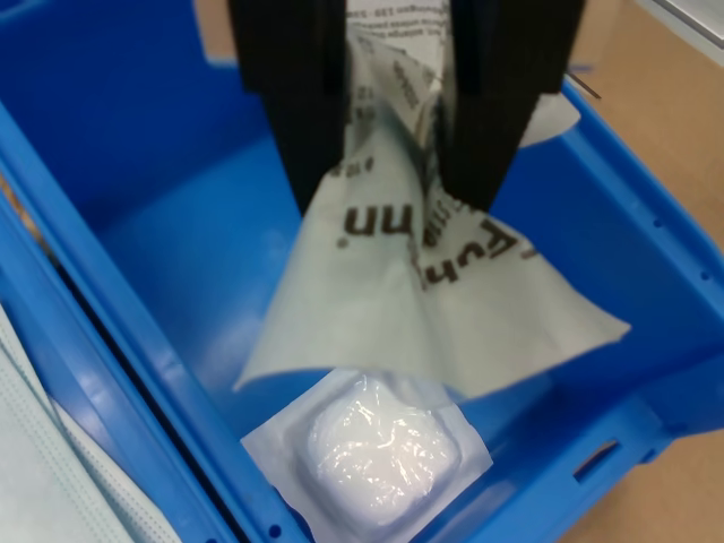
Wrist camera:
From the camera, how far is the bin at <171, 158> in inches? Number only.
=> 12.3
What's the range from the camera to the point at <106, 104> in inches? Number only.
=> 10.4
In this photo, does the point at <471, 456> lie less than 8.2 inches from the point the shot was taken from?
=> No
What's the distance to the point at <369, 498> from the camera position in inches? Number only.
=> 10.0
At what distance from the camera does the point at <665, 63> appear in inches? Number only.
=> 16.2
Estimate depth: the point at <148, 119>. In inches, please. Number only.
=> 11.2
Are the camera and the point at <637, 217> separated by more than 20 inches?
=> No
